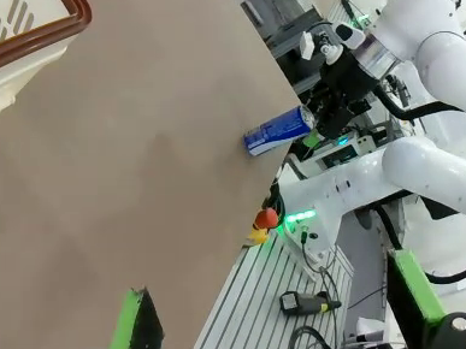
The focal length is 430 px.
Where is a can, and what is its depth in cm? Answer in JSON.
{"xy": [293, 124], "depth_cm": 76.1}
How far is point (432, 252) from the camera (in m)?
3.534
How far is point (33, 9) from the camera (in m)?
0.295
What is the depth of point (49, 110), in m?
0.459
